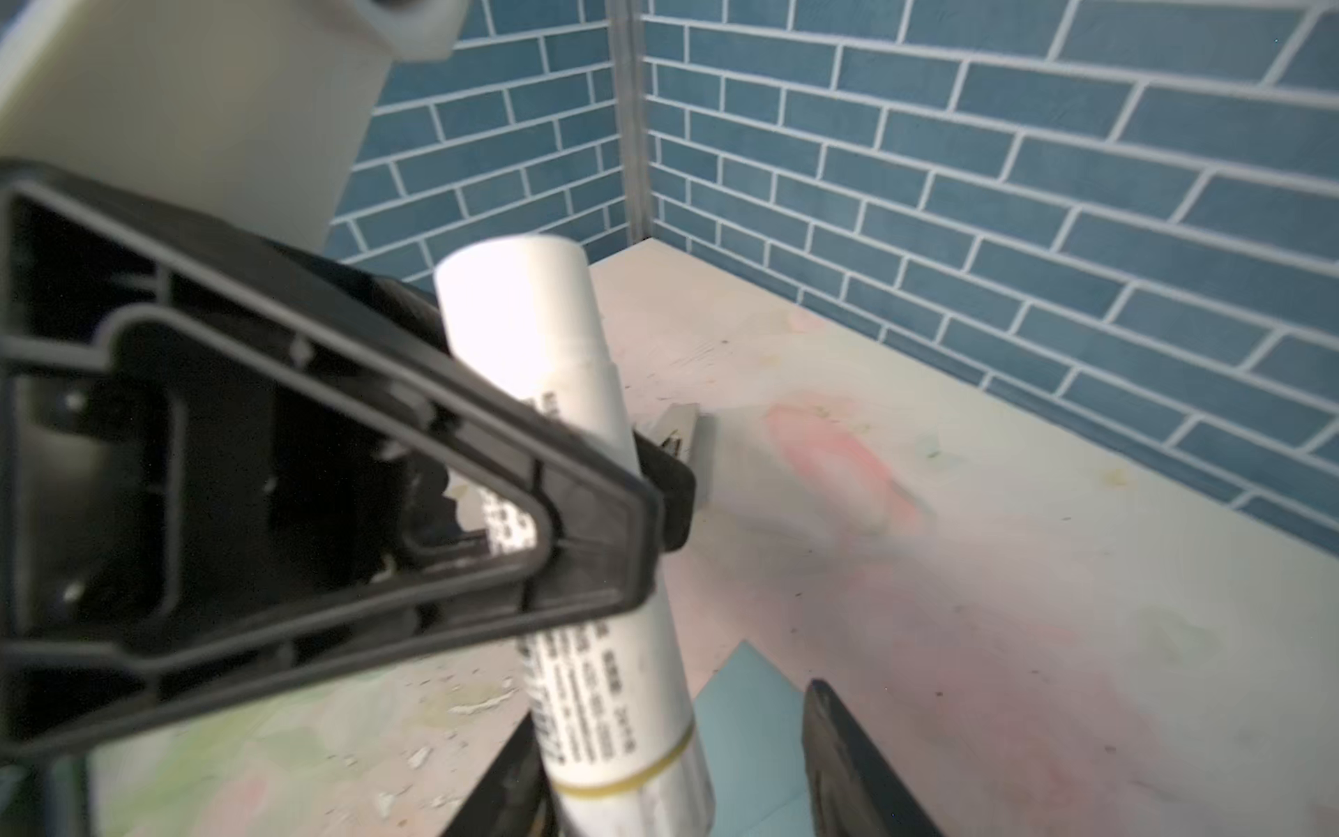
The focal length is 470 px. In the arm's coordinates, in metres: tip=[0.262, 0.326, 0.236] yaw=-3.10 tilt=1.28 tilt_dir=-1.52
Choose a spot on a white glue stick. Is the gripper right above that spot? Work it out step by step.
White glue stick: pixel (522, 311)
Going straight down, the gripper lands: below the picture
Error right in the picture: about -0.018 m
Error up in the picture: about 0.024 m
Picture right, in the arm's axes = (cos(yaw), sin(yaw)) = (cos(-3.10), sin(-3.10)) = (-0.999, -0.042)
Picture up, in the arm's axes = (-sin(yaw), cos(yaw)) = (0.042, -0.999)
Move = error right * picture right + error up * picture up = -0.018 * (-0.999, -0.042) + 0.024 * (0.042, -0.999) = (0.019, -0.023) m
Goal = tip + move = (0.262, 0.326) + (0.019, -0.023) = (0.281, 0.303) m
Length of the move = sqrt(0.019^2 + (-0.023)^2) = 0.030 m
Lined up (within 0.02 m)? 0.030 >= 0.02, so no
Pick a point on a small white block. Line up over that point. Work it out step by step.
Small white block: pixel (681, 427)
Going straight down, the gripper lands: below the picture
Error right in the picture: about -0.001 m
Error up in the picture: about 0.285 m
Picture right, in the arm's axes = (cos(yaw), sin(yaw)) = (cos(-3.10), sin(-3.10)) = (-0.999, -0.042)
Picture up, in the arm's axes = (-sin(yaw), cos(yaw)) = (0.042, -0.999)
Move = error right * picture right + error up * picture up = -0.001 * (-0.999, -0.042) + 0.285 * (0.042, -0.999) = (0.013, -0.285) m
Goal = tip + move = (0.262, 0.326) + (0.013, -0.285) = (0.275, 0.041) m
Length of the move = sqrt(0.013^2 + (-0.285)^2) = 0.285 m
Lined up before moving (within 0.02 m)? 0.285 >= 0.02, so no
